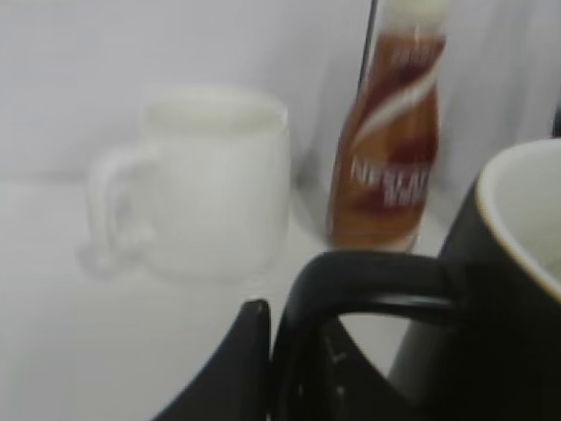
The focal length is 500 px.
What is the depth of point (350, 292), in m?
0.090
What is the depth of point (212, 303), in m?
0.255
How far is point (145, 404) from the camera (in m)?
0.198
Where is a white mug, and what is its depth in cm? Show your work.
Location: (203, 183)
Edge pixels: (87, 183), (290, 183)
Size in the image = 290 - 87 = 203 px
Real size ≈ 10.5 cm
Distance from the camera = focal length × real size / size in the image = 500 × 10.5 / 203 = 25.9 cm
